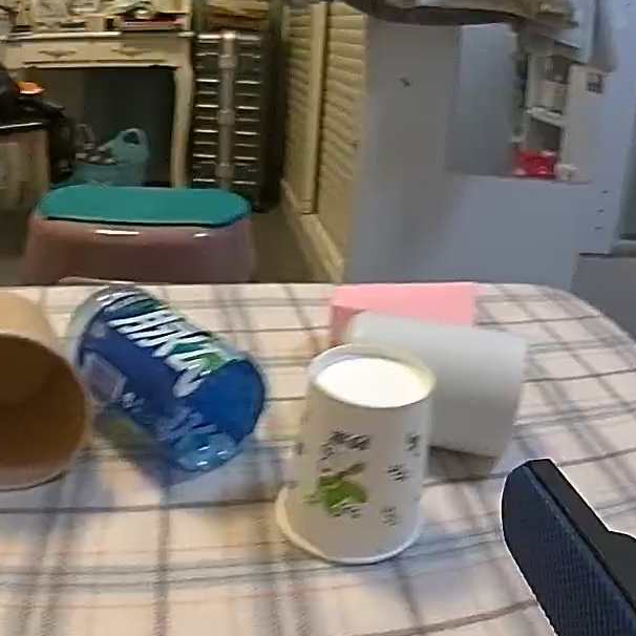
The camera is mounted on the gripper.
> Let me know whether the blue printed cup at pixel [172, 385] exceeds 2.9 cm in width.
Yes
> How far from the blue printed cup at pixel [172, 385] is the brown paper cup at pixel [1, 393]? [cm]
About 12.4 cm
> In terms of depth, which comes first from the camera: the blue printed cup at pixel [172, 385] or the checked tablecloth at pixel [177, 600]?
The checked tablecloth
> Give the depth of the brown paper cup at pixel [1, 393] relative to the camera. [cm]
About 36.2 cm
